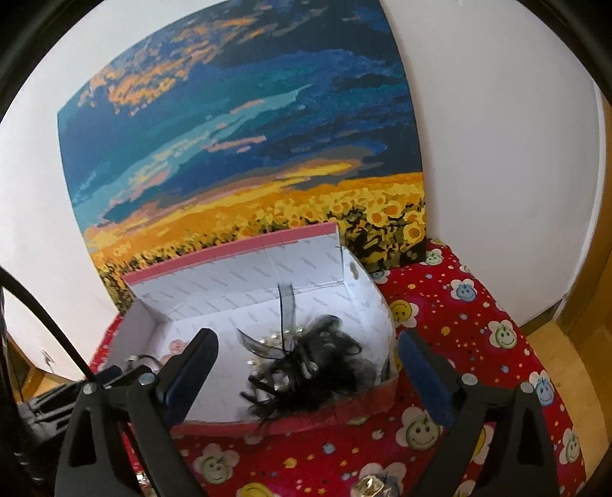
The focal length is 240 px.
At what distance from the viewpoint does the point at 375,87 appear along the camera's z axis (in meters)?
0.19

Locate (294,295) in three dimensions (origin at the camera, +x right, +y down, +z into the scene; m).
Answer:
(-0.015, 0.036, 0.279)

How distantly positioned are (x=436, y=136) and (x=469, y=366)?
0.919 ft

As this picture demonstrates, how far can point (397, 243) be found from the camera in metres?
0.27

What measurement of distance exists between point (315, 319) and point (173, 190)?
21.6 cm

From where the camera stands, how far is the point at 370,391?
121 millimetres

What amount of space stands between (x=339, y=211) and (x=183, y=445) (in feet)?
0.94

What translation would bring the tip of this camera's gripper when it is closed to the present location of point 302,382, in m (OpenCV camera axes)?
(-0.004, 0.032, -0.005)

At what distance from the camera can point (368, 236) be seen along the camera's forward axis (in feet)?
0.88

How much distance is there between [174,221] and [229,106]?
0.482 ft

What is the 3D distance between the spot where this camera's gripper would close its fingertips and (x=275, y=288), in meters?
0.15

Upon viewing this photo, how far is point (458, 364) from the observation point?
0.520 feet

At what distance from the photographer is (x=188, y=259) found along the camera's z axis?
0.23 meters

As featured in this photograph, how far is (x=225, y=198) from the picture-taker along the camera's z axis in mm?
240

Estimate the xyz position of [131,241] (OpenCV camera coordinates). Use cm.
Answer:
(-23.7, -3.2, 25.1)

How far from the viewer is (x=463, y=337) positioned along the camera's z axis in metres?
0.18

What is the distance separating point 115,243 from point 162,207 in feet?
0.35

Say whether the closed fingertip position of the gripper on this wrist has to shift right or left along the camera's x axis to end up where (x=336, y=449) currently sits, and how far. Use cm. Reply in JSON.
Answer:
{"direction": "right", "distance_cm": 2.0}

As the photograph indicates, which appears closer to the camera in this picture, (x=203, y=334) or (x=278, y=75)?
(x=203, y=334)

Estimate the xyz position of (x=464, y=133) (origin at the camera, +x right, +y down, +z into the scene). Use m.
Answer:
(0.226, -0.189, 0.242)

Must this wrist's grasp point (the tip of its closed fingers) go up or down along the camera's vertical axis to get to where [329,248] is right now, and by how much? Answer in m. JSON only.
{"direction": "up", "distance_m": 0.054}

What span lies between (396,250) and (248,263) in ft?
0.58

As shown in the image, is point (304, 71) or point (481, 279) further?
point (481, 279)

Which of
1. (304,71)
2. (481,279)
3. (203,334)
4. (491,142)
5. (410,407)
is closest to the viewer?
(203,334)

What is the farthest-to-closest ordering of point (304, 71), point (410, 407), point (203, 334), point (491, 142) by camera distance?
point (491, 142) > point (304, 71) > point (410, 407) > point (203, 334)

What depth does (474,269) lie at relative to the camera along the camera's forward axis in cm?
35.4

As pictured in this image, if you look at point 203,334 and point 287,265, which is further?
point 287,265
